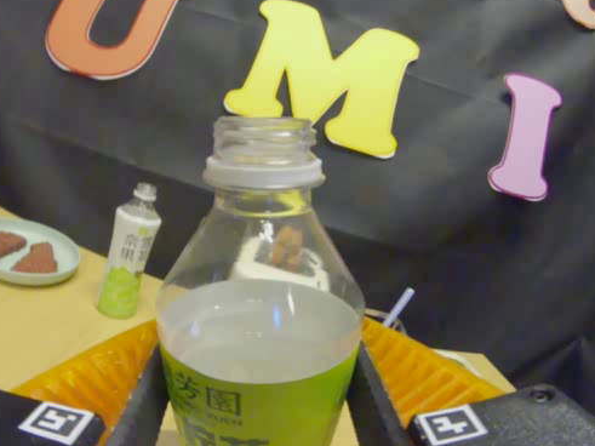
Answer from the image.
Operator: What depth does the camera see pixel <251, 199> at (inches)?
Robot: 4.1 in
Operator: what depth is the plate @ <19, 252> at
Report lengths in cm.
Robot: 55.3 cm
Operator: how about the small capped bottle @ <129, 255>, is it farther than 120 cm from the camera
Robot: no
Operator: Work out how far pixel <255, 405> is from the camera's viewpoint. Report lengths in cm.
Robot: 9.7 cm
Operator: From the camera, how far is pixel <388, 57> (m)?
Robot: 0.705 m
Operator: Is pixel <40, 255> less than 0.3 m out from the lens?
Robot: no
